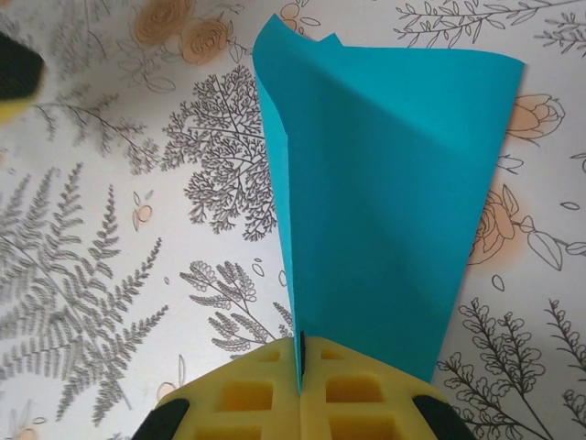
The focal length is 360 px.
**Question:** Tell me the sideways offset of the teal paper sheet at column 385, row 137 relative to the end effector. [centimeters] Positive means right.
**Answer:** 3.0

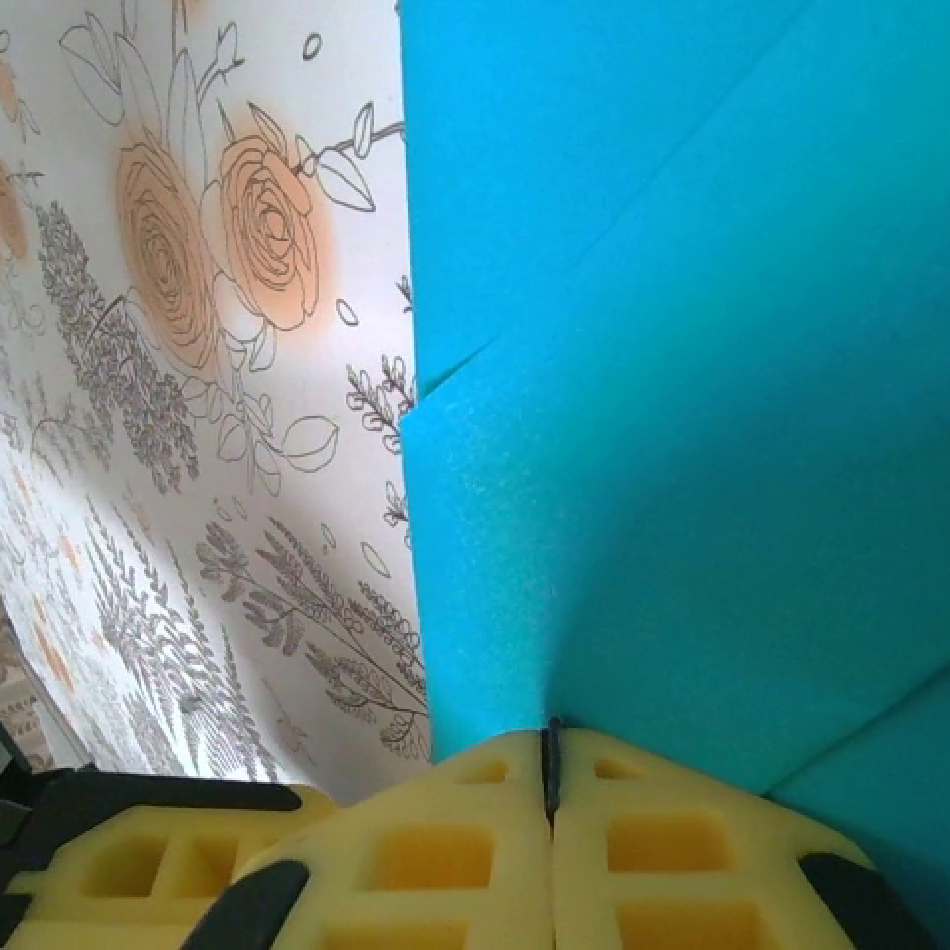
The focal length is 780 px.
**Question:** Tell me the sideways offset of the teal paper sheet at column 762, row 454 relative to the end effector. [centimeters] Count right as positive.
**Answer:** 1.6

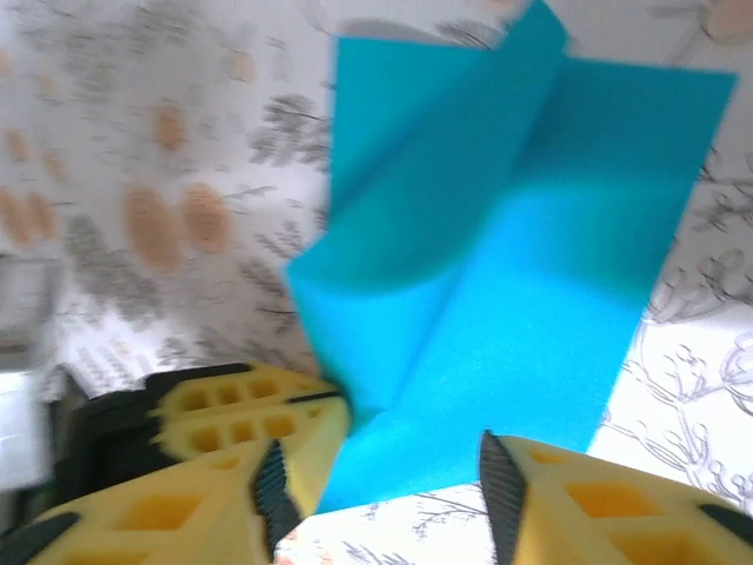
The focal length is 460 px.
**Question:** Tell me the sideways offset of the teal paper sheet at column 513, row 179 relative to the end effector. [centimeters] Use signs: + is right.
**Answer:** 3.2

